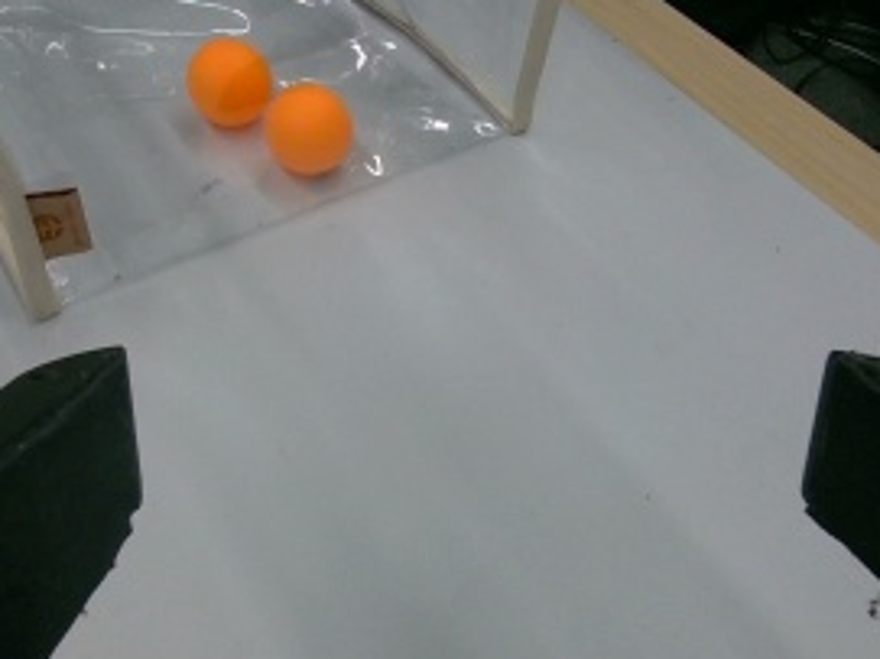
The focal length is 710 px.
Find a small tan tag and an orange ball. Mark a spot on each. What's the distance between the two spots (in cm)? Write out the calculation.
Small tan tag: pixel (56, 206), depth ≈ 24.3 cm
Orange ball: pixel (228, 66), depth ≈ 32.8 cm
Gap in the image plane ≈ 8.8 cm
Depth gap = 32.8 − 24.3 = 8.5 cm
Straight-line distance = √(gap in the image plane² + depth gap²) = √(8.8² + 8.5²) = 12.2 cm
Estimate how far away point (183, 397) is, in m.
0.263
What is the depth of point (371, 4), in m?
0.414
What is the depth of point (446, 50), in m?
0.393
